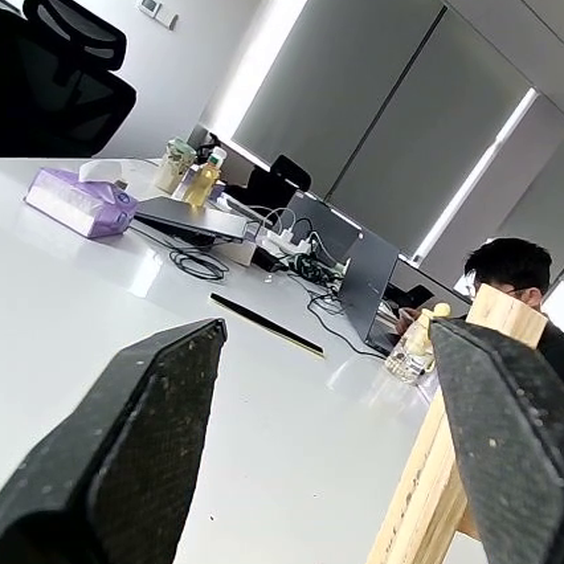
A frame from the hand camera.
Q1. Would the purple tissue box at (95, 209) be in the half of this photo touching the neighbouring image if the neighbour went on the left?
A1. yes

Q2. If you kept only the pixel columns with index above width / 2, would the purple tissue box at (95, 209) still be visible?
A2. no

